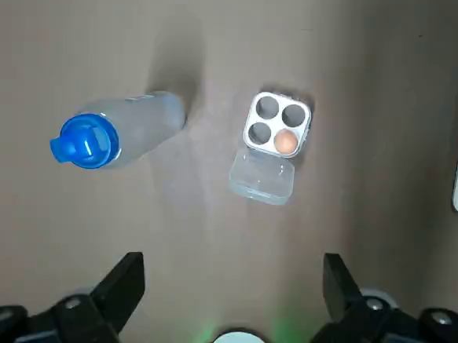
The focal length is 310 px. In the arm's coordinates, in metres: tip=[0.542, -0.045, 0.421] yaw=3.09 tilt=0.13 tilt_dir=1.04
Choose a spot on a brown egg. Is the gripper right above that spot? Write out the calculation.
Brown egg: pixel (287, 143)
Where the gripper would land: (264, 133)
Offset right in the picture ≈ 0.041 m
Offset up in the picture ≈ -0.012 m
Picture right, in the arm's axes = (cos(yaw), sin(yaw)) = (cos(3.09), sin(3.09)) = (-0.999, 0.052)
Picture up, in the arm's axes = (-sin(yaw), cos(yaw)) = (-0.052, -0.999)
Move = offset right × picture right + offset up × picture up = 0.041 × (-0.999, 0.052) + (-0.012) × (-0.052, -0.999) = (-0.040, 0.014) m
Goal = tip + move = (0.542, -0.045) + (-0.040, 0.014) = (0.502, -0.031) m
Length of the move = √((-0.040)² + 0.014²) = 0.042 m
Lined up (within 0.02 m)? 0.042 ≥ 0.02, so no
